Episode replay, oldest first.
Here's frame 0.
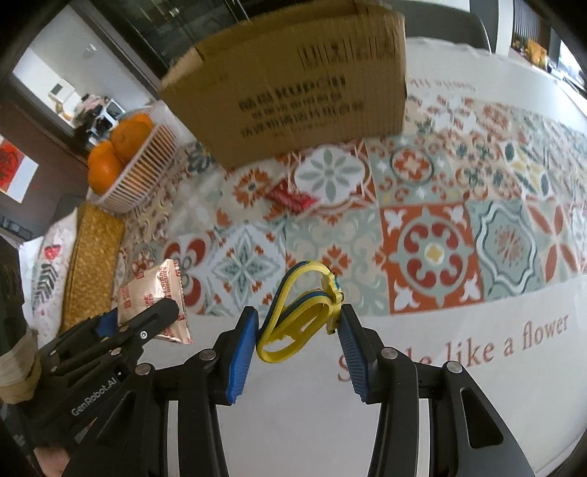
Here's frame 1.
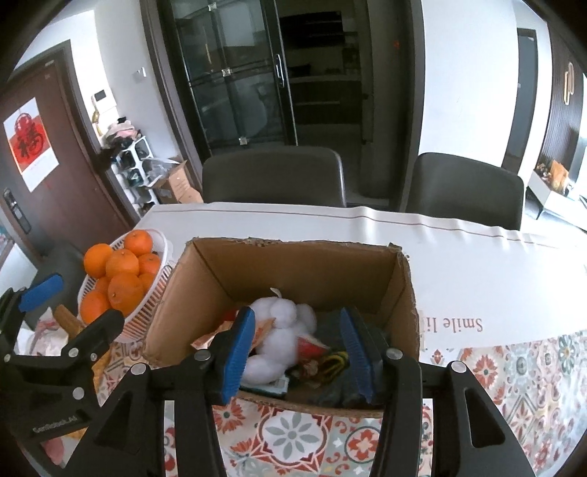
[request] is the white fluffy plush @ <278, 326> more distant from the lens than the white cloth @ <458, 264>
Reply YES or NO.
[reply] NO
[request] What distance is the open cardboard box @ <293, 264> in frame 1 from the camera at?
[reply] ~0.241 meters
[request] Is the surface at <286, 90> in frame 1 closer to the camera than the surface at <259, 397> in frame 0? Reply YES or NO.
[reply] NO
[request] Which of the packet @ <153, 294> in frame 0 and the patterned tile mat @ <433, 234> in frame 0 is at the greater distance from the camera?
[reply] the patterned tile mat
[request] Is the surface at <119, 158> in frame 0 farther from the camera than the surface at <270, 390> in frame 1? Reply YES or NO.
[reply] YES
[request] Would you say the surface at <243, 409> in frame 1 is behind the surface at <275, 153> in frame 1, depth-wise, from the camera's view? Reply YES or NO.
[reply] NO
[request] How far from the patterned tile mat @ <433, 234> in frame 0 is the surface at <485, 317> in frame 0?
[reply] ~0.093 meters
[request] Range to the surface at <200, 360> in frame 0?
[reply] ~0.070 meters
